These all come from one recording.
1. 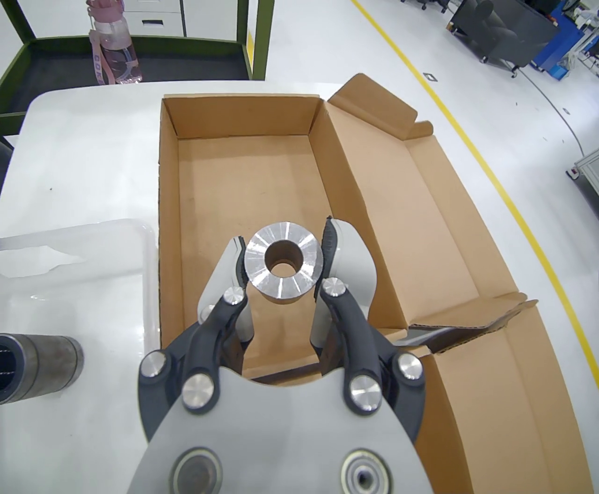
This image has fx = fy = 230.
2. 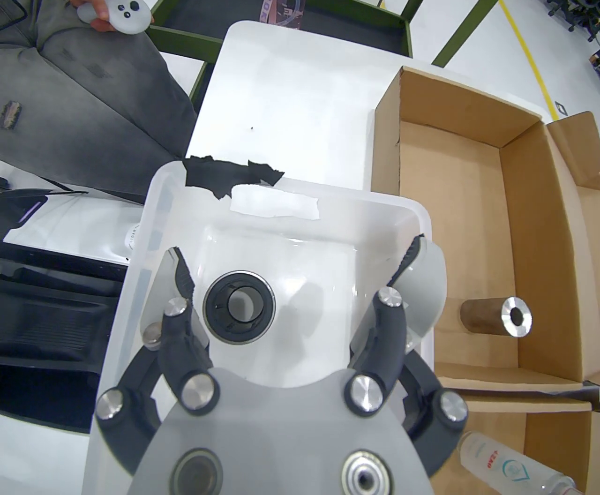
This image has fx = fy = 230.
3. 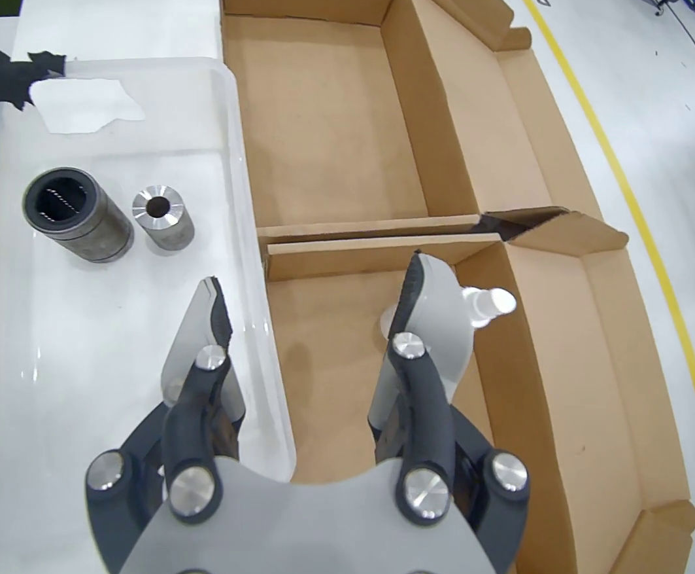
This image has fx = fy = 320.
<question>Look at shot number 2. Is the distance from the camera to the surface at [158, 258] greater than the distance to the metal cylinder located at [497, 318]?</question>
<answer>no</answer>
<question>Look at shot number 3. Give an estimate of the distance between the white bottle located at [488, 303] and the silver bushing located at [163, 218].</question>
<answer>That's roughly 23.5cm.</answer>
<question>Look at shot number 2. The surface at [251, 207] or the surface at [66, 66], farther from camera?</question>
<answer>The surface at [66, 66] lies farther out.</answer>
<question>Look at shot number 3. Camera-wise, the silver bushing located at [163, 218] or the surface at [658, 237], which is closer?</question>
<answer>The silver bushing located at [163, 218] is nearer the lens.</answer>
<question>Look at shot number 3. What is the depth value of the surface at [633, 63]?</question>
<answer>Around 191.2cm.</answer>
